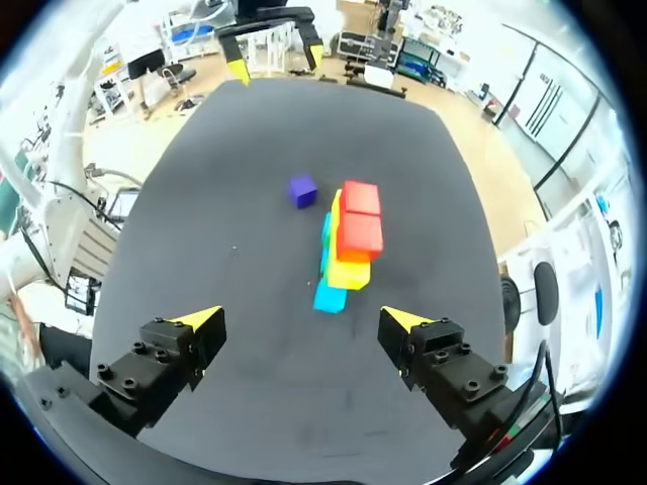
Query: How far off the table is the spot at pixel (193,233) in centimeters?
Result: 0.0 centimeters.
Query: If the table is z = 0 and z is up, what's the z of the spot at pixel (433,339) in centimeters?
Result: 18.3 centimeters.
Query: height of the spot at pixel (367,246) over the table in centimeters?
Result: 11.9 centimeters.
